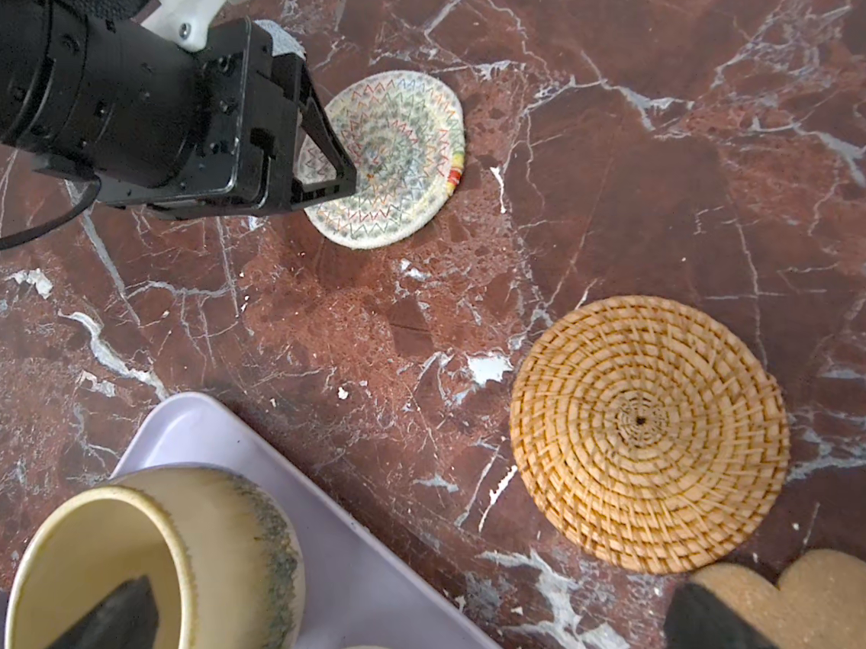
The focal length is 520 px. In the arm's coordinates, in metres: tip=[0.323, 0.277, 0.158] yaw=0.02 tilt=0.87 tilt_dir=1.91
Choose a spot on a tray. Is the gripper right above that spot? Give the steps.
Tray: pixel (371, 556)
Spot straight below the gripper: (516, 546)
Gap right in the picture ≈ -0.067 m
Gap up in the picture ≈ -0.005 m
Picture right, in the arm's axes = (cos(yaw), sin(yaw)) = (cos(0.02), sin(0.02)) = (1.000, 0.020)
Picture up, in the arm's axes = (-sin(yaw), cos(yaw)) = (-0.020, 1.000)
Move = gap right × picture right + gap up × picture up = -0.067 × (1.000, 0.020) + (-0.005) × (-0.020, 1.000) = (-0.067, -0.006) m
Target = tip + move = (0.323, 0.277) + (-0.067, -0.006) = (0.256, 0.271) m
Length of the move = √((-0.067)² + (-0.006)²) = 0.067 m
Lined up (within 0.02 m)? 0.067 ≥ 0.02, so no
